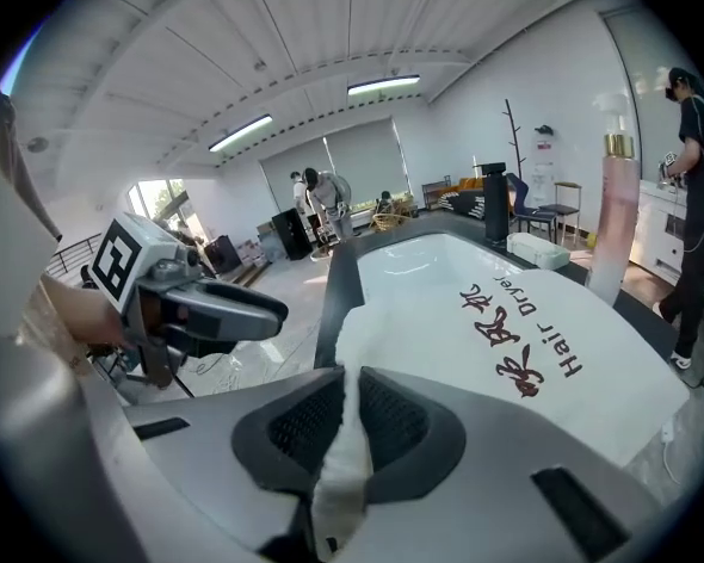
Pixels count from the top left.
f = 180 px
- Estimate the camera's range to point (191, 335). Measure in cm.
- 11.3 centimeters
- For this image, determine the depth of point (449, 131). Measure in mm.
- 3044 millimeters
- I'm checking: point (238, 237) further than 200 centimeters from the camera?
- Yep
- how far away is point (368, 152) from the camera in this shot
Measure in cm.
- 386.0 centimeters
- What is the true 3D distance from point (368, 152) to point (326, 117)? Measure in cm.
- 134.3 centimeters
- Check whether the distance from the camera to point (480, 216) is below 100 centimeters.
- Nope
